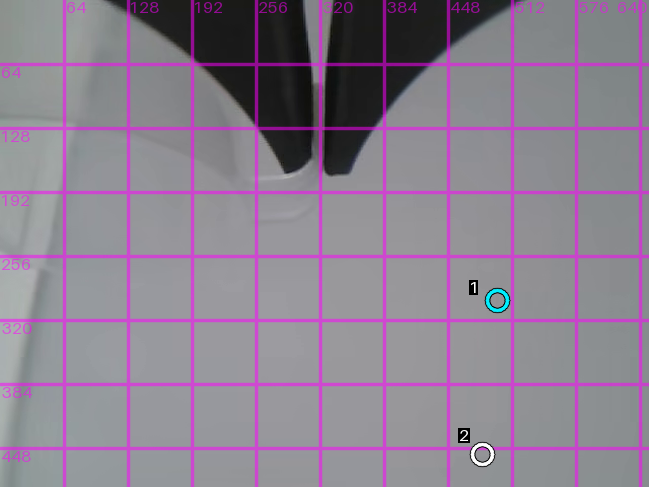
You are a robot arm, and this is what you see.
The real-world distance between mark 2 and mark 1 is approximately 135 mm.
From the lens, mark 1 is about 469 mm away.
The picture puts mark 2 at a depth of 462 mm.
